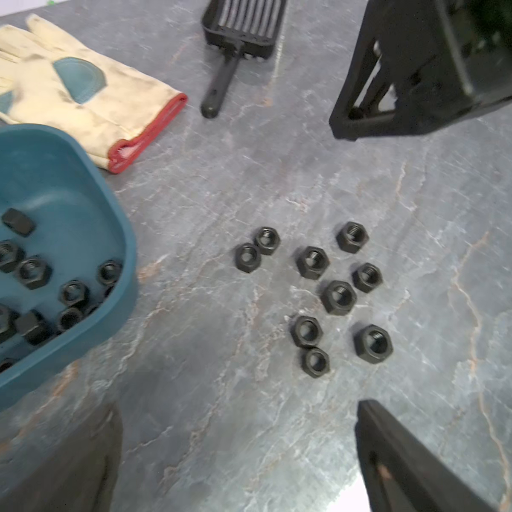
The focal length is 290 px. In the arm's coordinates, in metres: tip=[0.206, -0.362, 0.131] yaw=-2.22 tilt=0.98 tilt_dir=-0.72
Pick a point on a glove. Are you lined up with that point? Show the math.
Glove: pixel (48, 82)
Spot straight below the gripper: (218, 420)
Error right in the image ≈ -0.184 m
Error up in the image ≈ 0.287 m
Image right, in the arm's axes = (cos(yaw), sin(yaw)) = (cos(-2.22), sin(-2.22)) = (-0.605, -0.797)
Image up, in the arm's axes = (-sin(yaw), cos(yaw)) = (0.797, -0.605)
Move = error right × image right + error up × image up = -0.184 × (-0.605, -0.797) + 0.287 × (0.797, -0.605) = (0.340, -0.027) m
Goal = tip + move = (0.206, -0.362) + (0.340, -0.027) = (0.546, -0.389) m
Distance to move = √(0.340² + (-0.027)²) = 0.341 m
Lined up (within 0.02 m)? 0.341 ≥ 0.02, so no
